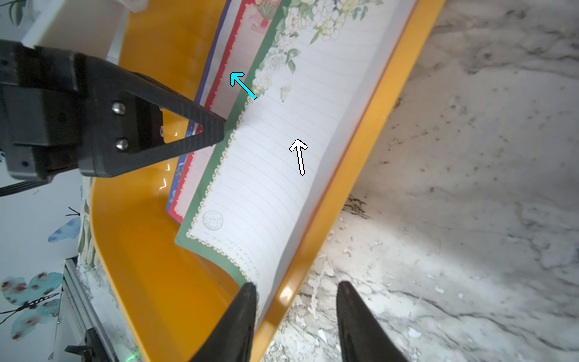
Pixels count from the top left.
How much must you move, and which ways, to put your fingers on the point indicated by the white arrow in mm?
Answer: Right by 3 millimetres / up by 49 millimetres / forward by 69 millimetres
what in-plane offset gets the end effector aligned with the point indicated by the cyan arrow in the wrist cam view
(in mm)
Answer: Left by 55 millimetres / up by 85 millimetres
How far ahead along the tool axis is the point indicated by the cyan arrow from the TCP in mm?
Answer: 142 millimetres
